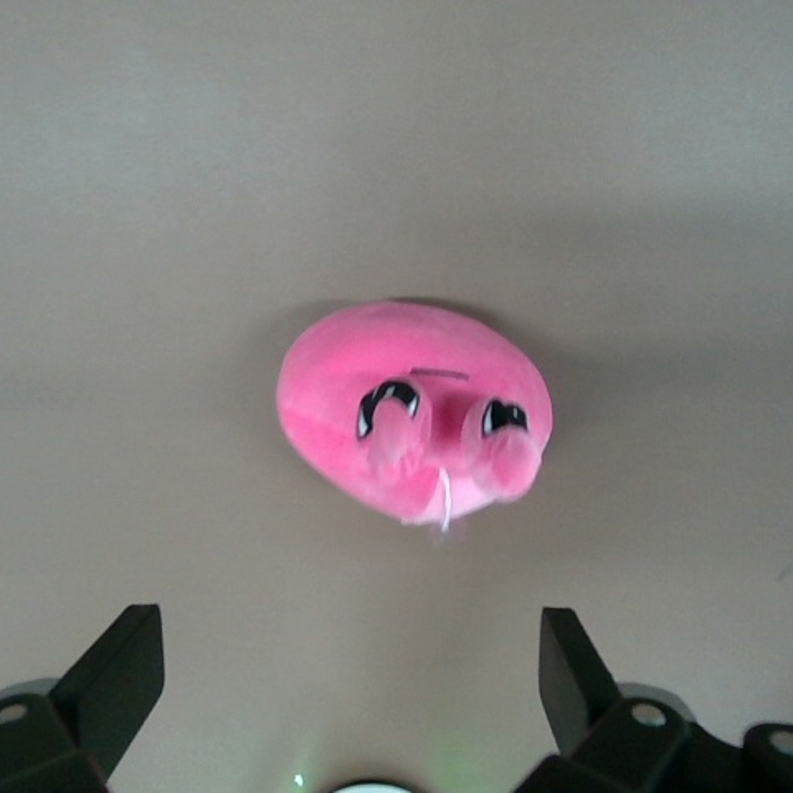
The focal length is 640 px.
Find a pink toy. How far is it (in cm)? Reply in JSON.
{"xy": [410, 403], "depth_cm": 33.8}
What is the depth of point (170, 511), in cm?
55.7
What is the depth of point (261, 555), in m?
0.572
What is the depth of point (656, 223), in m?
0.480
